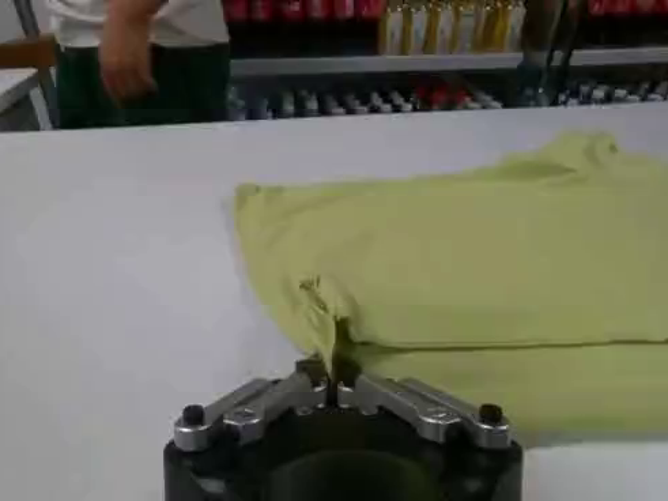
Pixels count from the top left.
[INFO] camera range to the spot at pixel [240, 86] (metres): 1.432
[INFO] depth to the spot at pixel [59, 473] (metres): 0.183
[INFO] farther from viewpoint the spot at pixel [104, 460] vs the spot at pixel [26, 222]: spot at pixel [26, 222]
[INFO] camera-to-spot at pixel [212, 101] distance (metres): 0.870
[INFO] depth of the spot at pixel [94, 256] (metres): 0.316
[INFO] the spot at pixel [286, 85] distance from viewpoint (metres): 1.436
